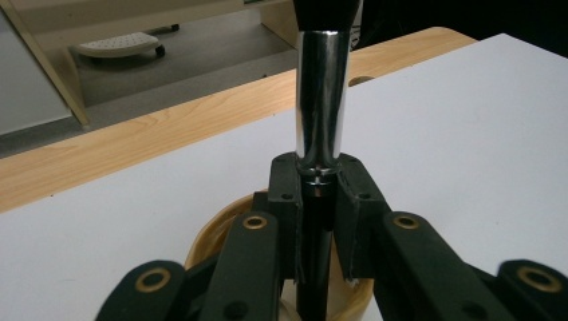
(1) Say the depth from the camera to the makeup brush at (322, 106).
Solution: 8.5 centimeters
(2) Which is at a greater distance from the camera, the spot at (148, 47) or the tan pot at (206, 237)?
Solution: The spot at (148, 47)
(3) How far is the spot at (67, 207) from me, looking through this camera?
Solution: 21.9 centimeters
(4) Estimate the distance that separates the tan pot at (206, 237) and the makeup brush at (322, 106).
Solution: 6.1 centimeters
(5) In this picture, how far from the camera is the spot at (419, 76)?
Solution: 35.1 centimeters
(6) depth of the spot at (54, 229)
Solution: 20.6 centimeters
